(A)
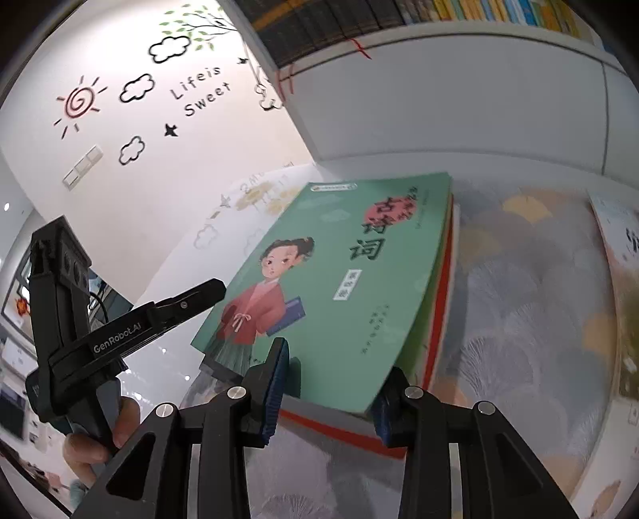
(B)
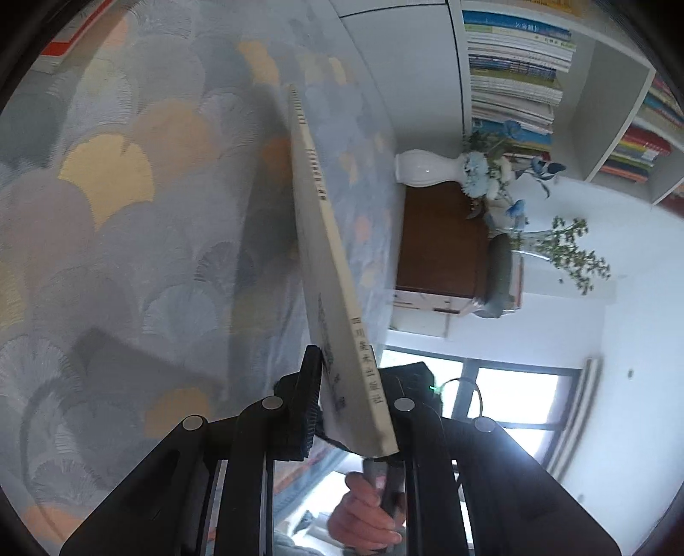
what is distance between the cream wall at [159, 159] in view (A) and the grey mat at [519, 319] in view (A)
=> Roughly 149.5 cm
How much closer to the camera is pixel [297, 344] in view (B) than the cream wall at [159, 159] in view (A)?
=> 76.0 cm
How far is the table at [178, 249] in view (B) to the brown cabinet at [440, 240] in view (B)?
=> Roughly 63.4 cm
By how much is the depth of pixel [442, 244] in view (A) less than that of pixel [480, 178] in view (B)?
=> 33.3 cm
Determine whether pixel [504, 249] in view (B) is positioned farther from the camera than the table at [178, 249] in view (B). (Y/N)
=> Y
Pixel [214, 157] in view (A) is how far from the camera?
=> Roughly 126.7 cm
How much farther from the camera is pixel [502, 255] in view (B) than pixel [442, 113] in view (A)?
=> 37.0 cm
